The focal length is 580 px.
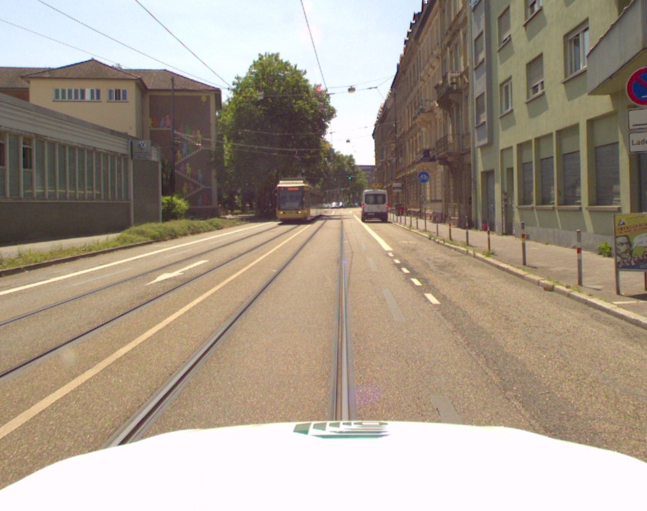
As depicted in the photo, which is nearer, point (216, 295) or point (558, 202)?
point (216, 295)

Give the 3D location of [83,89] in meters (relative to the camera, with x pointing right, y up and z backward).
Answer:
(-23.35, 16.07, -55.57)

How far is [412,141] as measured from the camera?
49246 millimetres

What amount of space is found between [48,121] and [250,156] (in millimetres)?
29008

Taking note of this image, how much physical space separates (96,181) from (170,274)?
833 inches

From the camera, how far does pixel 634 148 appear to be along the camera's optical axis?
28.8 ft

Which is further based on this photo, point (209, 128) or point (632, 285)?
point (209, 128)

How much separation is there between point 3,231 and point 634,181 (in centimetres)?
2220

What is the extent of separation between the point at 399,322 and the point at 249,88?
53.5 m

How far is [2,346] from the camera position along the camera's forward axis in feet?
21.8

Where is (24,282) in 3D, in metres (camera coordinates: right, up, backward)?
(-6.47, -0.53, -12.80)

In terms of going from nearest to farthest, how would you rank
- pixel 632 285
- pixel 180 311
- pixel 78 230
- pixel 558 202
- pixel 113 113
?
1. pixel 180 311
2. pixel 632 285
3. pixel 558 202
4. pixel 78 230
5. pixel 113 113

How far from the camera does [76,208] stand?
29.4 m

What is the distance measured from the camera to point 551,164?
1875cm

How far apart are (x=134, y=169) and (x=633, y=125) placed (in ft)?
111

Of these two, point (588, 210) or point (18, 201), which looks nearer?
point (588, 210)

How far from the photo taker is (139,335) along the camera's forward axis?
7.06 metres

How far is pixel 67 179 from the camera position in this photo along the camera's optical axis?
1118 inches

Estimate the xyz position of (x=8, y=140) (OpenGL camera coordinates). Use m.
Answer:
(-12.70, 4.64, -23.26)

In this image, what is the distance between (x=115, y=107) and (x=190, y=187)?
1151 centimetres

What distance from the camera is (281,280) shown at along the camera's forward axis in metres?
11.9

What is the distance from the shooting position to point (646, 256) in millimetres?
13094

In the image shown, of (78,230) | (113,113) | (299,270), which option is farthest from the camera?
(113,113)
